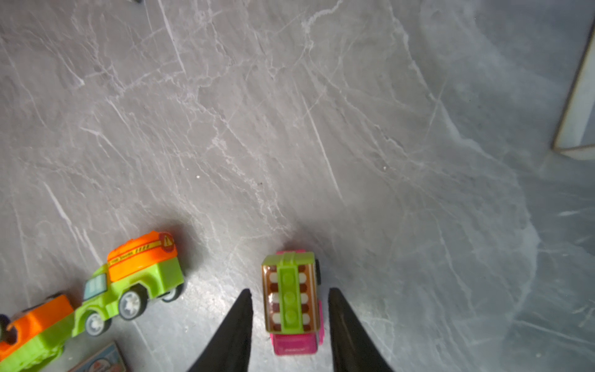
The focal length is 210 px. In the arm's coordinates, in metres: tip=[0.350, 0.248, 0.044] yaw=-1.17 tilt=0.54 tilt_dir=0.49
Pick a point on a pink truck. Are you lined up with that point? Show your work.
Pink truck: at (291, 303)
Where the gripper would land: (292, 300)
Offset right in the image ≈ 0.000 m
Offset up in the image ≈ 0.000 m
Image right, in the arm's axes = (cos(yaw), sin(yaw)) = (cos(-1.17), sin(-1.17)) = (0.390, -0.921)
Image up, in the arm's axes = (-sin(yaw), cos(yaw)) = (0.921, 0.390)
Move = offset right × image right + offset up × image up = 0.000 × (0.390, -0.921) + 0.000 × (0.921, 0.390) = (0.000, 0.000) m
Target = tip + move = (0.350, 0.248) + (0.000, 0.000) = (0.350, 0.248) m
Length of the move = √(0.000² + 0.000²) = 0.000 m
Lined up (within 0.02 m)? 0.000 < 0.02, so yes
